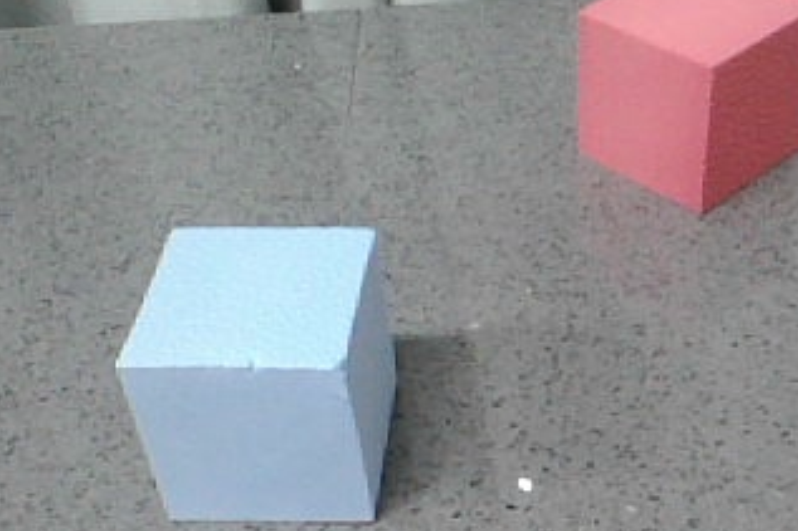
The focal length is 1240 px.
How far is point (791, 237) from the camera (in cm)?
43.5
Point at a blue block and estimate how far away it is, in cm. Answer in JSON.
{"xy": [255, 363], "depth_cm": 31.4}
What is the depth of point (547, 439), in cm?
37.2
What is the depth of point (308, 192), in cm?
47.2
